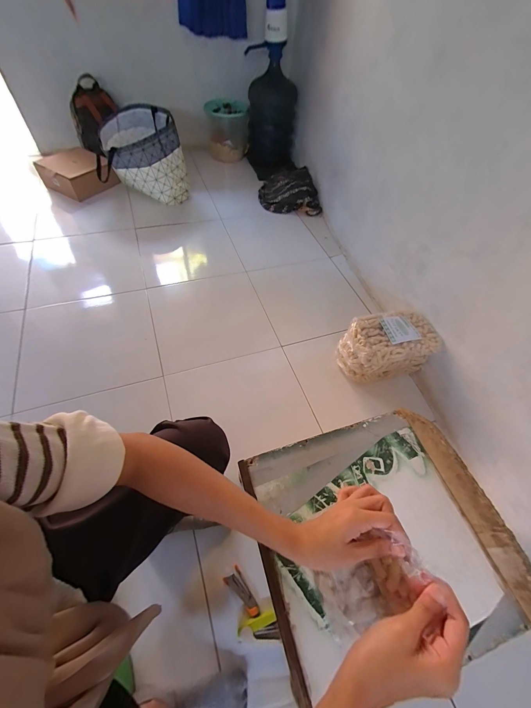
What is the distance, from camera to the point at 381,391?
990mm

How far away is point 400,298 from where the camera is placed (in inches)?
37.95

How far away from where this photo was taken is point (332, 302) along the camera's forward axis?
1234mm

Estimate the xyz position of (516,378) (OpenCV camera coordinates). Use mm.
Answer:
(571, 56, 632)

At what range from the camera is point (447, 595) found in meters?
0.25

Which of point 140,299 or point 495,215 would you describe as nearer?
point 495,215

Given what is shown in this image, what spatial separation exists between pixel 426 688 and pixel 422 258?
3.009ft

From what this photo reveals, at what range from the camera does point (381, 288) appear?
1066mm

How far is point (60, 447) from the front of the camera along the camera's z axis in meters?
0.24

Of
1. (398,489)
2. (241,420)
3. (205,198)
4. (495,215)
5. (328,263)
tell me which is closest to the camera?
(398,489)

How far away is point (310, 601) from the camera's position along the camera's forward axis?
1.551ft

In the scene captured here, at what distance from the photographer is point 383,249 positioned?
3.485 ft

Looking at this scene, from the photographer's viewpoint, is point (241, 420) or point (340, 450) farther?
point (241, 420)

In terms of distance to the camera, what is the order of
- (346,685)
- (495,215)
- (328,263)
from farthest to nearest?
(328,263), (495,215), (346,685)

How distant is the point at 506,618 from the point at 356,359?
573 mm

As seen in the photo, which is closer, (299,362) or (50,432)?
(50,432)

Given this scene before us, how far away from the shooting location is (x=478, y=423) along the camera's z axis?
2.468 feet

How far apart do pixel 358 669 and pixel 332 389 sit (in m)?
0.85

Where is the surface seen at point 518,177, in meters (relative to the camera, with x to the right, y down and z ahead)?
(0.535, -0.373, 0.589)

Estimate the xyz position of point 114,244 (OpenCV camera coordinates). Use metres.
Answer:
(-0.676, -0.492, 1.248)

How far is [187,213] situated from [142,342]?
2.192 feet

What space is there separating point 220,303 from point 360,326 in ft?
1.95

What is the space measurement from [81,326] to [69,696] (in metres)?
1.06
